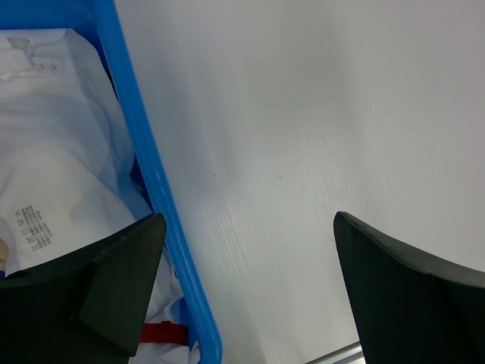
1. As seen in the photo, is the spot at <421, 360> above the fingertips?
No.
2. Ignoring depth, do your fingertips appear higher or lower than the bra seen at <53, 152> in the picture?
The fingertips are lower in the picture.
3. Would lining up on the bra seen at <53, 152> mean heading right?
No
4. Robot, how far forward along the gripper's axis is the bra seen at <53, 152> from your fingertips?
111 mm more.
